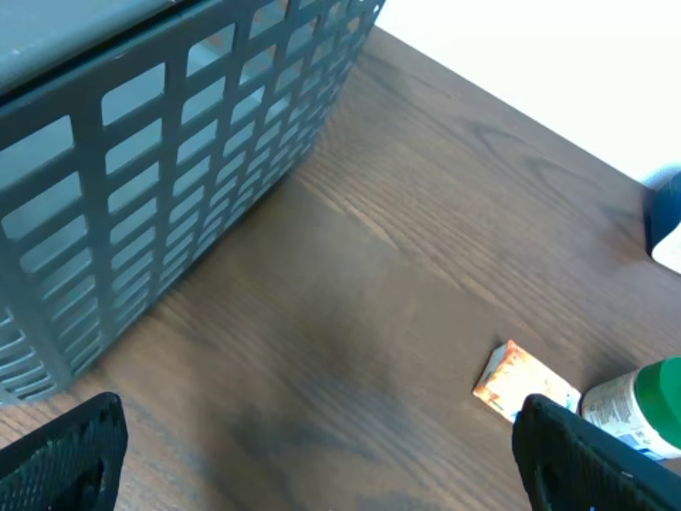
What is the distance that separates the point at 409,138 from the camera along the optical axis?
1.742 feet

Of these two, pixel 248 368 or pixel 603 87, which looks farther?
pixel 603 87

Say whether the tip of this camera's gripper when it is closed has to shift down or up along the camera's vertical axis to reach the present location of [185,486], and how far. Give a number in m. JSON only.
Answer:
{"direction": "down", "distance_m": 0.112}

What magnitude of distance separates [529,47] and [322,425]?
0.512m

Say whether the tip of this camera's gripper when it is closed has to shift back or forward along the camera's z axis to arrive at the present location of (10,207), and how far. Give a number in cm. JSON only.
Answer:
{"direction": "forward", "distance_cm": 2.3}

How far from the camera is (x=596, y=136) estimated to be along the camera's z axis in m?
0.617

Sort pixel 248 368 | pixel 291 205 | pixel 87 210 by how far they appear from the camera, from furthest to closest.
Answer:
1. pixel 291 205
2. pixel 248 368
3. pixel 87 210

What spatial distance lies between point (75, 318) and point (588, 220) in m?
0.544

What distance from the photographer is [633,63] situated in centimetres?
54.2

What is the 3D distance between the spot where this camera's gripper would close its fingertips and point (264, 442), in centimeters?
24.2

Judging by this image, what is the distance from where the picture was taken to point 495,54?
1.958 feet

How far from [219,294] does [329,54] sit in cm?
19.4

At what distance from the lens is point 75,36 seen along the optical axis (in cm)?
8.2

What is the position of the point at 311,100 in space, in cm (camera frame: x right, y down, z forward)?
(-2.0, -10.5, 31.2)

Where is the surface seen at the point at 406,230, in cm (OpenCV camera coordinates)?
(6.3, -2.4, 45.6)

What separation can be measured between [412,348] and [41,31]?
35.1 centimetres

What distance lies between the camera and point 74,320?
0.215 metres

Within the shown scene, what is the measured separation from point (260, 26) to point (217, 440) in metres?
0.252

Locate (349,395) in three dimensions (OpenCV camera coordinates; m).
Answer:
(0.006, 0.106, 0.350)

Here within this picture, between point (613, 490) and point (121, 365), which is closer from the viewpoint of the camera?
point (613, 490)

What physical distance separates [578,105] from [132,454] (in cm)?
62.3

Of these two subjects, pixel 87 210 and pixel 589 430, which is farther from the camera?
pixel 87 210

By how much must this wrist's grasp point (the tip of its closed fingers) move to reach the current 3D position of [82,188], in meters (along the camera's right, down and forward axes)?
(-0.077, -0.056, 0.048)

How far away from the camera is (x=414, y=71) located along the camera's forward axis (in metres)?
0.607

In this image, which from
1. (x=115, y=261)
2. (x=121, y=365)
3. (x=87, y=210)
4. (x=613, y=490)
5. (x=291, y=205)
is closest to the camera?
(x=613, y=490)

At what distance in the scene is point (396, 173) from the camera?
0.493m

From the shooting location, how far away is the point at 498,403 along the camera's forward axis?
369mm
